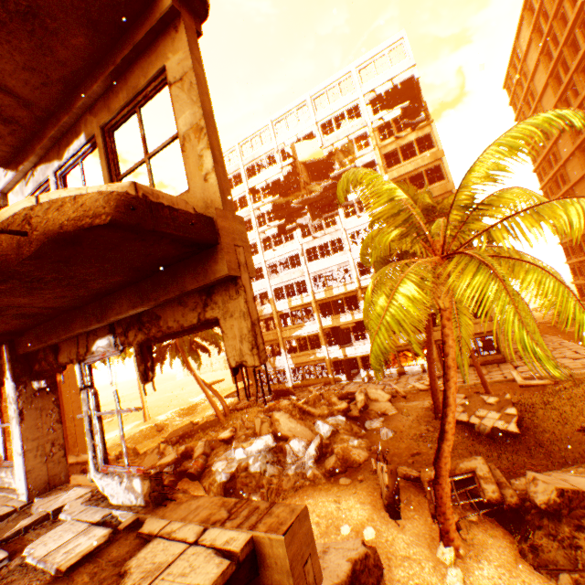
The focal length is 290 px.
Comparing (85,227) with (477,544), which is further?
(477,544)

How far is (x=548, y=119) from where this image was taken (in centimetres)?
430

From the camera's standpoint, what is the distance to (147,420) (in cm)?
3338

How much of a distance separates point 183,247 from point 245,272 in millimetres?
646

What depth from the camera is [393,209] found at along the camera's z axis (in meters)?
6.27

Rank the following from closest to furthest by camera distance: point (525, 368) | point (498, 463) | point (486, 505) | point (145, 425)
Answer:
point (486, 505)
point (498, 463)
point (525, 368)
point (145, 425)

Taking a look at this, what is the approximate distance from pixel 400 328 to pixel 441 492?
15.4 ft

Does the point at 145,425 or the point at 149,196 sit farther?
the point at 145,425

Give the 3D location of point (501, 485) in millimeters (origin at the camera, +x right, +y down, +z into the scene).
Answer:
(5643, 5223, 7902)

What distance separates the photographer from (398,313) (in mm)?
5184

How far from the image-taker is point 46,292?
2.95 meters

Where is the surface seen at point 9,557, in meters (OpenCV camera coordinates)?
(-3.11, 2.91, 3.22)

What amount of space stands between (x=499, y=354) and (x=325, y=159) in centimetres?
2982

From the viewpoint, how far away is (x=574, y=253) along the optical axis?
40281 mm

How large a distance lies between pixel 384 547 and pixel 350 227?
83.2 ft

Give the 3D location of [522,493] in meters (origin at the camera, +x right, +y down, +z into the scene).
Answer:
(6.34, 5.54, 8.07)

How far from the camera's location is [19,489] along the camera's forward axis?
478cm

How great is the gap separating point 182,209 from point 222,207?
1.75 feet

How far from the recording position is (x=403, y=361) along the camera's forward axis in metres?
31.2

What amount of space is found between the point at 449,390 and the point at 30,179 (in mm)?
8670

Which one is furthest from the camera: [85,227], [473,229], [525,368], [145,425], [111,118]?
[145,425]

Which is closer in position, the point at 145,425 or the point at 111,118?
the point at 111,118

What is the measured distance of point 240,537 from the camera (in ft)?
8.57
